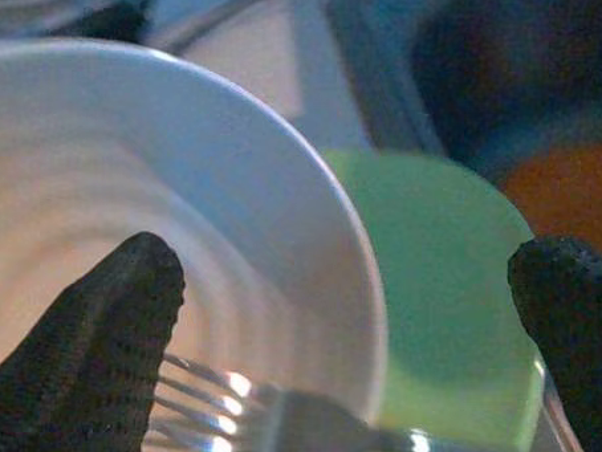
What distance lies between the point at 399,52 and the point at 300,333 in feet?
0.770

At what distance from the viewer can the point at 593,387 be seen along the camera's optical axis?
7.8 centimetres

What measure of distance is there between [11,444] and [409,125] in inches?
10.20

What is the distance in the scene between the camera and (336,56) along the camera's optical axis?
0.348 m

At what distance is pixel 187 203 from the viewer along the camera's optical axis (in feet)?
0.529

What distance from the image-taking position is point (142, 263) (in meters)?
0.088

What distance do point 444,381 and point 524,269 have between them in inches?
2.95

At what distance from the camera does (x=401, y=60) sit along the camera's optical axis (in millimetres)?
329

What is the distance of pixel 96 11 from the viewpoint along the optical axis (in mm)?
420

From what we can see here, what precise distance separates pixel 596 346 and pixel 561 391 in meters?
0.013

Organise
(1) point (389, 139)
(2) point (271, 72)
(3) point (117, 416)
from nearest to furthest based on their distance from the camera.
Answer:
(3) point (117, 416) < (1) point (389, 139) < (2) point (271, 72)

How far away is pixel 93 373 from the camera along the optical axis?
0.067m

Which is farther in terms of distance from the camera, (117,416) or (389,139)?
(389,139)

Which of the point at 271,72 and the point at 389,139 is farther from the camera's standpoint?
the point at 271,72

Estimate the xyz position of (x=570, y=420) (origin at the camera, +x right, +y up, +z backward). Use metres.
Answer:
(0.042, -0.030, -0.084)

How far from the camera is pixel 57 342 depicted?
0.067 m

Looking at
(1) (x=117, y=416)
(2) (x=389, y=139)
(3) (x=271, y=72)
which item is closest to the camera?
(1) (x=117, y=416)

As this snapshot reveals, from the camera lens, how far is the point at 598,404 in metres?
0.077

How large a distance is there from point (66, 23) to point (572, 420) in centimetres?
45.1

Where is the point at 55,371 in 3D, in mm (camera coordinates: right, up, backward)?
(-29, -17, -62)

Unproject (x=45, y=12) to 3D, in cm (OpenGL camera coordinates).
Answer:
(-20.3, 17.0, -42.5)

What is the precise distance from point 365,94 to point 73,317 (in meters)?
0.267
